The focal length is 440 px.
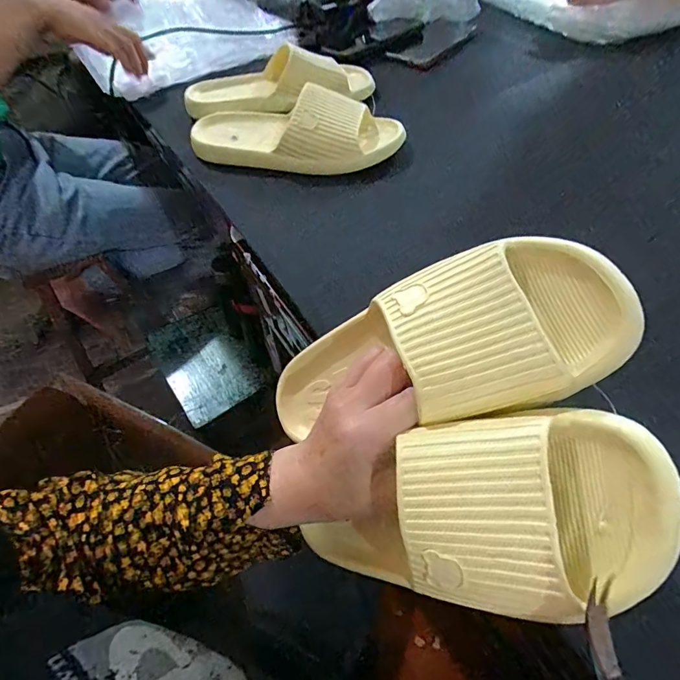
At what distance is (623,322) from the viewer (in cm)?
23.1

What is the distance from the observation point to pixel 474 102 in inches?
23.98

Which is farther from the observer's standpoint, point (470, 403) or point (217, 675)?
point (217, 675)

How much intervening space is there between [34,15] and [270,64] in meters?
0.32

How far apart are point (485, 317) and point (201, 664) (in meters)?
0.27

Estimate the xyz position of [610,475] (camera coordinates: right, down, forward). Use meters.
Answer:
(0.134, 0.067, 0.217)

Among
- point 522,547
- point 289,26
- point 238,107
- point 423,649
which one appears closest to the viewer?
point 522,547

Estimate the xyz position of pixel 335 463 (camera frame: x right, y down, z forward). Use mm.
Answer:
(-2, 73, 258)

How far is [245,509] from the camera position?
0.947 feet

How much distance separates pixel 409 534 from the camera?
0.23 meters

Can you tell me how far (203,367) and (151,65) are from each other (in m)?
0.57

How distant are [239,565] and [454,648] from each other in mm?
325

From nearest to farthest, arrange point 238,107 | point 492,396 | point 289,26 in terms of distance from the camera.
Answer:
point 492,396
point 238,107
point 289,26

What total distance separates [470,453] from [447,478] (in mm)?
17

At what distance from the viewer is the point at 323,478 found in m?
0.27

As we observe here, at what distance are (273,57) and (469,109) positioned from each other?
11.05 inches

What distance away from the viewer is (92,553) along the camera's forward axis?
0.30m

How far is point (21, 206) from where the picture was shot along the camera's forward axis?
0.79 metres

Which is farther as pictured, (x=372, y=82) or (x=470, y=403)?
(x=372, y=82)

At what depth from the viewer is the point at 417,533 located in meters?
0.23

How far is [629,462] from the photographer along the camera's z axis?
8.32 inches

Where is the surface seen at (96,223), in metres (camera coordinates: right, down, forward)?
(-0.495, -0.238, 0.894)
